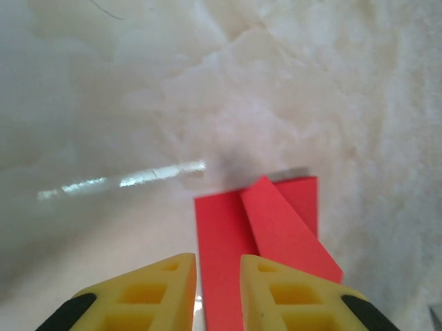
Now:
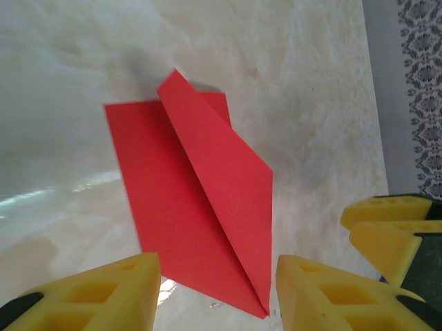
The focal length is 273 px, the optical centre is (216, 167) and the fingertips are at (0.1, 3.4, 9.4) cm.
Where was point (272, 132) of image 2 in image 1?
[364, 213]
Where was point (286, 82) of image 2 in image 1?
[383, 154]
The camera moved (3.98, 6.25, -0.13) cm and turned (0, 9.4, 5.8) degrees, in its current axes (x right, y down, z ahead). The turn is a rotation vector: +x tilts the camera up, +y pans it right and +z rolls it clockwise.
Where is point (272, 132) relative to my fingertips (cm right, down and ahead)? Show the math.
In image 1: (364, 213)
Lens distortion: small
With the camera's turn undone = (364, 213) rotated by (0, -9.4, -5.8) degrees = (314, 198)
Shift in y = 198 - 132 = 66 px
Pixels from centre = 198 - 167 = 31 px
Depth = (focal length · move down - pixels from centre · move ahead) / shift = (273 · 6.25 - 31 · (-0.13)) / 66 = (1706.25 - (-4.03)) / 66 = 1710.28 / 66 = 25.9 cm
Right of the camera = (x - centre x) · depth / focal length = (272 - 216) · 25.9 / 273 = 5.3 cm
Down from the camera = (y - centre y) · depth / focal length = (132 - 167) · 25.9 / 273 = -3.3 cm
Offset = (right, down, depth) - fingertips = (5.3, -3.3, 25.9) - (0.1, 3.4, 9.4) = (5.2, -6.7, 16.5) cm
If I closed now, would that point be between the fingertips? no
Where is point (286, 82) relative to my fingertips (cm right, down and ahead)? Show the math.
In image 1: (383, 154)
Lens distortion: small
With the camera's turn undone = (383, 154) rotated by (0, -9.4, -5.8) degrees = (325, 142)
Shift in y = 142 - 82 = 60 px
Pixels from centre = 142 - 167 = -25 px
Depth = (focal length · move down - pixels from centre · move ahead) / shift = (273 · 6.25 - (-25) · (-0.13)) / 60 = (1706.25 - 3.25) / 60 = 1703 / 60 = 28.4 cm
Right of the camera ≈ 7.4 cm
Down from the camera ≈ -9.0 cm
Offset = (right, down, depth) - fingertips = (7.4, -9.0, 28.4) - (0.1, 3.4, 9.4) = (7.3, -12.4, 19.0) cm
If I closed now, would that point be between the fingertips? no
